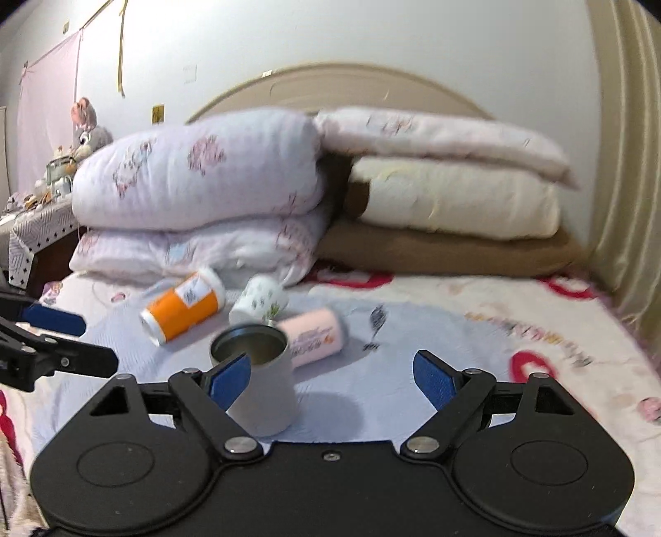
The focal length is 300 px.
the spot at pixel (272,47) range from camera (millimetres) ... 898
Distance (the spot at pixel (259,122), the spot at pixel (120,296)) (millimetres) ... 494
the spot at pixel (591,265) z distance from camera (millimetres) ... 899
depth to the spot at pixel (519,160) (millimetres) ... 546
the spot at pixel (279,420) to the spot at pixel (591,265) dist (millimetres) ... 1273
